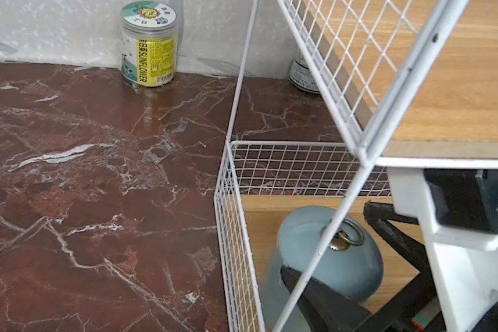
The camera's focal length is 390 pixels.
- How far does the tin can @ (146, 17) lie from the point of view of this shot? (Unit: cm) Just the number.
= 53.4
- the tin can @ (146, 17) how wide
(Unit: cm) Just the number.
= 7.5
